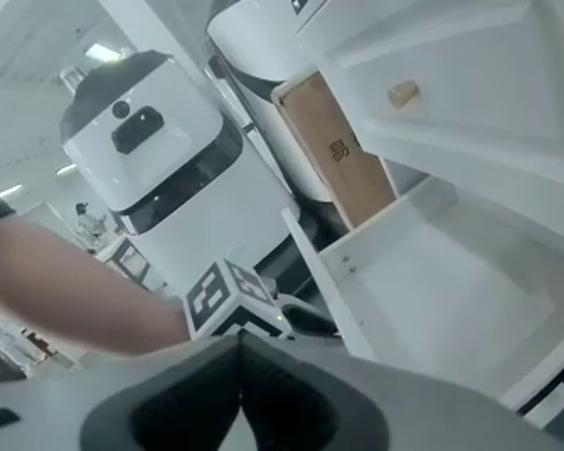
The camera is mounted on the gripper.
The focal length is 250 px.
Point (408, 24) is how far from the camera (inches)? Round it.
6 inches
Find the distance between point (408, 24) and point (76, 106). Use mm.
868 millimetres
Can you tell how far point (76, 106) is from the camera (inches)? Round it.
23 inches
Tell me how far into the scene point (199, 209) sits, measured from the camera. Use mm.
775 millimetres
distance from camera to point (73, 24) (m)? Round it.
1.59 metres
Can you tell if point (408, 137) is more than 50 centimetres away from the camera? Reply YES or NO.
NO
